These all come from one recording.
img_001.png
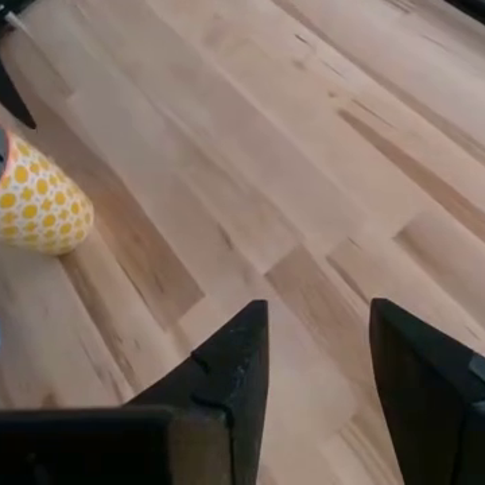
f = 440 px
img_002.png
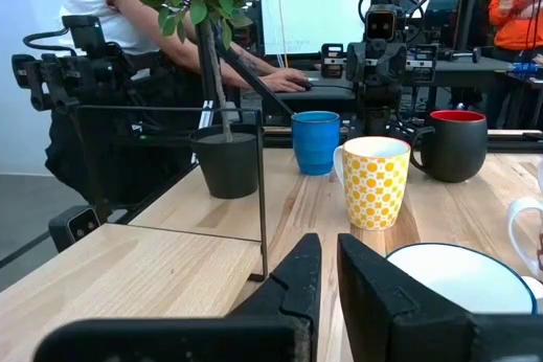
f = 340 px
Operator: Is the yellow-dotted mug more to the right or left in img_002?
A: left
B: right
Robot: B
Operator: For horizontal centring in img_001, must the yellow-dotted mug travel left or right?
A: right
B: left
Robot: A
